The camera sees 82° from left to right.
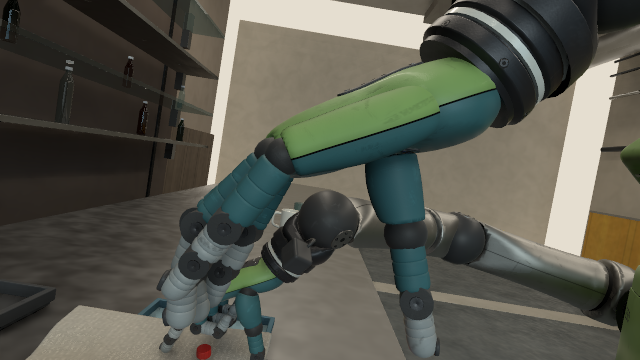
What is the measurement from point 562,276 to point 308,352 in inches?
17.50

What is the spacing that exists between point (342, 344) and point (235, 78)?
939.3cm

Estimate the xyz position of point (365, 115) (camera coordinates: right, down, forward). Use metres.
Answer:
(0.017, -0.024, 0.138)

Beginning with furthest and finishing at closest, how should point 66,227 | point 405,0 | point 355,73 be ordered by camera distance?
point 355,73, point 405,0, point 66,227

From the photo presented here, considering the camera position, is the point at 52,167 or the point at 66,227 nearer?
the point at 66,227

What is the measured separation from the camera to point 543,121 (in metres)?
9.335

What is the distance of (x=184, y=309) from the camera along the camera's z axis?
16.8 centimetres

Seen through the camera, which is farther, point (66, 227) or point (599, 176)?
point (599, 176)

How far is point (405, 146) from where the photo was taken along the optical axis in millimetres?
144

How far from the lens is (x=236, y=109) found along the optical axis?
9.352 m

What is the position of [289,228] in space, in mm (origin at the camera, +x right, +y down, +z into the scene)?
(-38, 60, 456)

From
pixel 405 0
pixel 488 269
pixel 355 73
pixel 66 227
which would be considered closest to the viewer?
pixel 488 269

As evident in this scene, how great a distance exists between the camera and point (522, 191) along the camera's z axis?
9.420 meters

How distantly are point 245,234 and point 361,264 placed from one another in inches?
40.59

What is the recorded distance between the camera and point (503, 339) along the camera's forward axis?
3.568 metres

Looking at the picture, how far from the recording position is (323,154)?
0.454 feet

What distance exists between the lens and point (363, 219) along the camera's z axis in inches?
18.11

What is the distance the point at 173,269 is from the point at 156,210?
4.852 ft

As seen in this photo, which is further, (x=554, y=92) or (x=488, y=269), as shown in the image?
(x=488, y=269)

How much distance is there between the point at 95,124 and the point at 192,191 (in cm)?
129.2

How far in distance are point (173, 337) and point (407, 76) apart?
441mm

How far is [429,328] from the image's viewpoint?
0.186 meters

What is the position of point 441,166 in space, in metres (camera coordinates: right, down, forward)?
(3.095, -0.344, 9.398)
